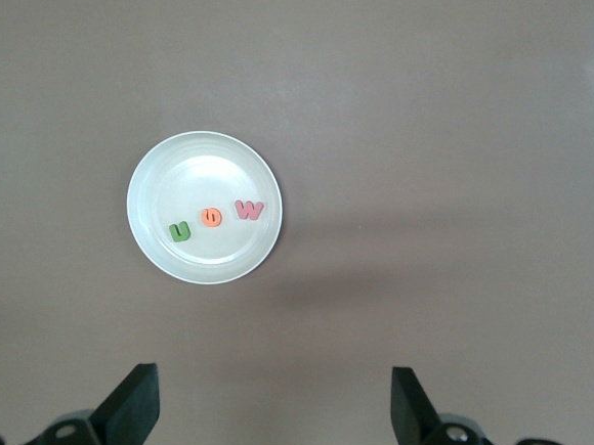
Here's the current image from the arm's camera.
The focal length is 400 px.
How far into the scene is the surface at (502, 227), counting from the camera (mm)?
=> 531 mm from the camera.
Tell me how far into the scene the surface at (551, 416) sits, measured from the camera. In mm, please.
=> About 568 mm.
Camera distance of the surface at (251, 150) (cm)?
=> Approximately 49.7 cm.
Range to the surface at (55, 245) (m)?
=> I'd estimate 0.548 m.
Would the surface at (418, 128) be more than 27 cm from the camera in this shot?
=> Yep
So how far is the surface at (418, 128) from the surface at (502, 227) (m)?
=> Approximately 0.178 m.
